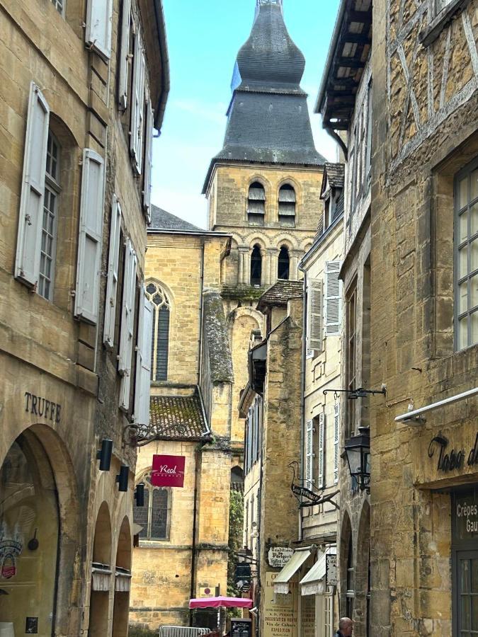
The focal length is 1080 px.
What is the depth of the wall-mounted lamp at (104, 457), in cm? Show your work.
Endpoints: (106, 438), (102, 471)
Actual size ≈ 37.2 cm
Size in pixels = √((106 - 102)² + (471 - 438)²) = 33 px
Depth = focal length × actual size / size in pixels = 1080 × 37.2 / 33 = 1217.5 cm
